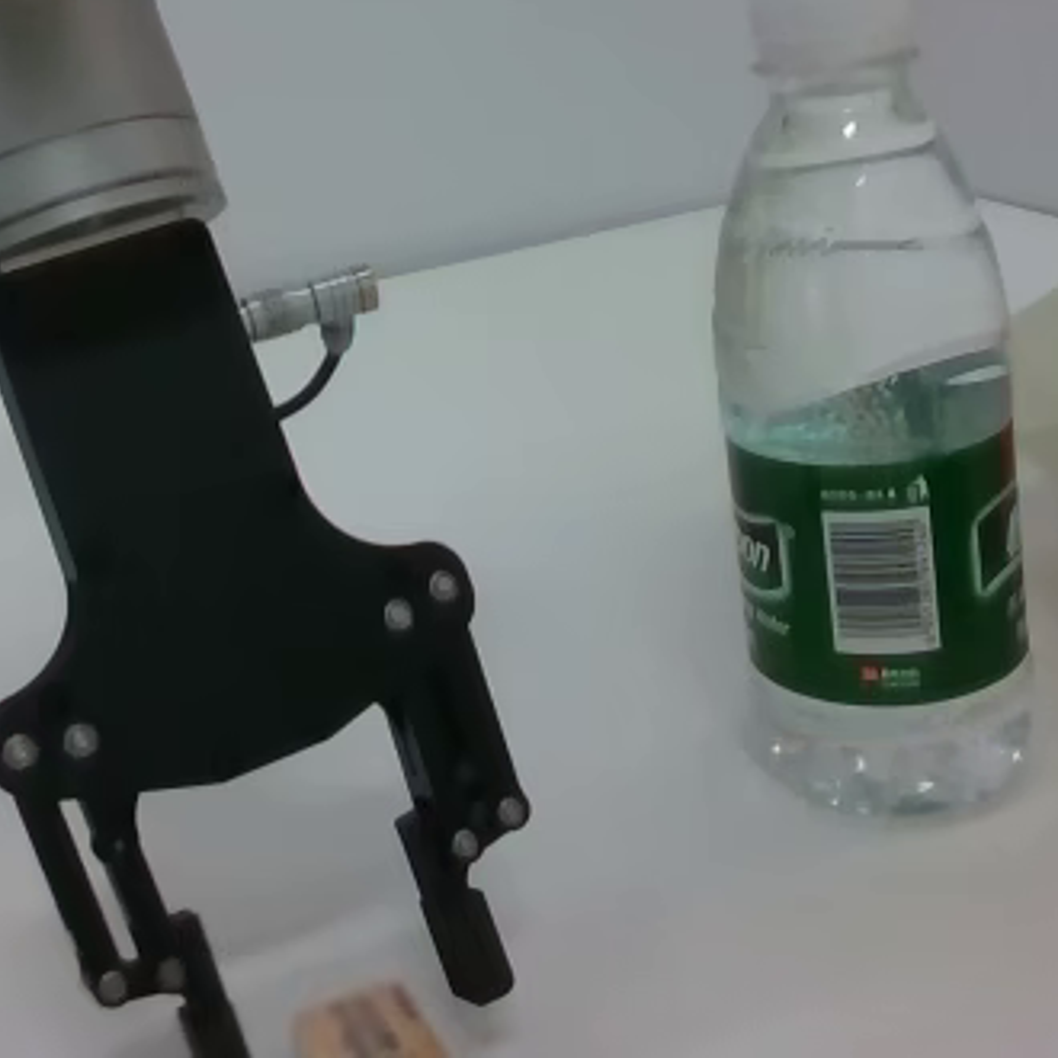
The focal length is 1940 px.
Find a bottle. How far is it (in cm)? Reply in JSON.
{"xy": [857, 296], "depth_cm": 38.8}
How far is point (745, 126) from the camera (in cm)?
97.4
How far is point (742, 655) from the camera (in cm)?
49.9
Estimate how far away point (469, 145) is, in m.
0.937
